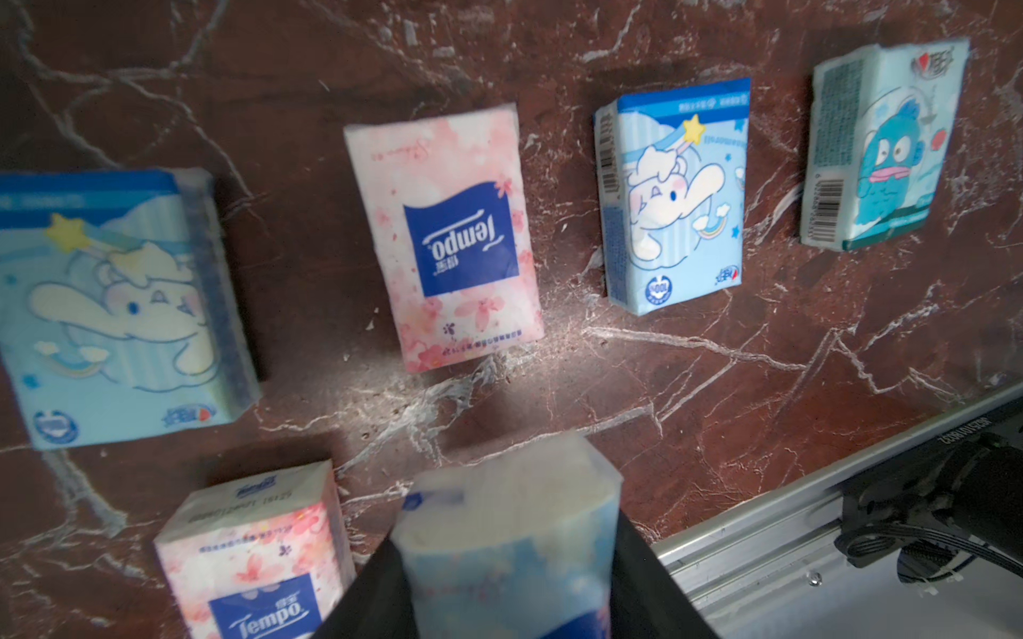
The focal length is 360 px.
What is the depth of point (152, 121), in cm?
11.2
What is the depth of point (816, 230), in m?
0.169
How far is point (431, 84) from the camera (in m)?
0.127
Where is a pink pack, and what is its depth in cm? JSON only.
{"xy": [438, 174], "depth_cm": 10.8}
